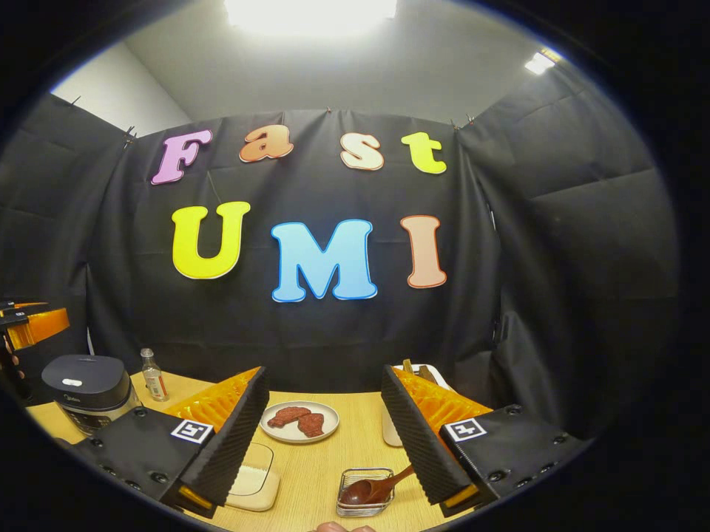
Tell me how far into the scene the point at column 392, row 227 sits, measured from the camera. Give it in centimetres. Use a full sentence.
The point at column 392, row 227 is at a depth of 89.2 cm.
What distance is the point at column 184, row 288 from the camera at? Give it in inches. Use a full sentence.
The point at column 184, row 288 lies at roughly 27.4 in from the camera.
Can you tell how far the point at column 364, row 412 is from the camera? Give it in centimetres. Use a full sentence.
Along the camera's viewing axis, the point at column 364, row 412 is 55.0 cm out.
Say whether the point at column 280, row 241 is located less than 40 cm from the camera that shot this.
no
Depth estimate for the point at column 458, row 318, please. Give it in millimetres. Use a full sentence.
From where the picture was taken, the point at column 458, row 318 is about 871 mm away.
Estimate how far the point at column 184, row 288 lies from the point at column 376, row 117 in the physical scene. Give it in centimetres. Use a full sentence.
The actual distance between the point at column 376, row 117 and the point at column 184, row 288 is close to 127.1 cm.
